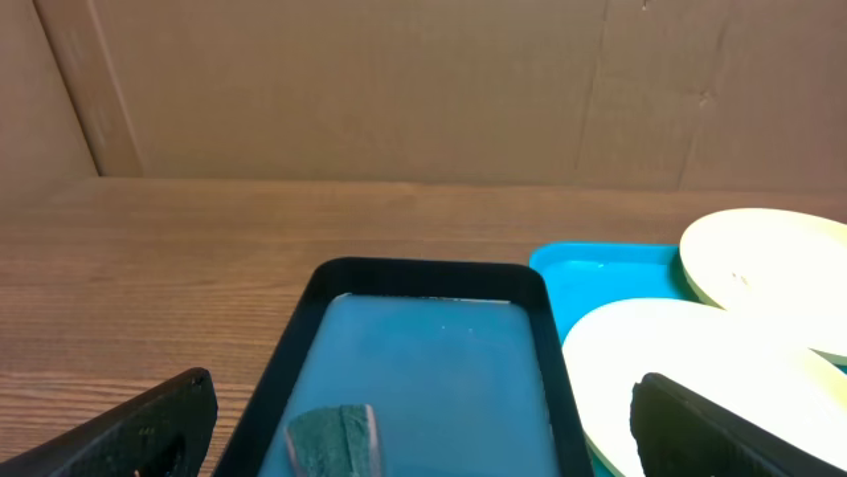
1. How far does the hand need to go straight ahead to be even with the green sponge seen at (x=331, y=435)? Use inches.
3.7 inches more.
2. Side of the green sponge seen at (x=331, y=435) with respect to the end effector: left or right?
Looks like left.
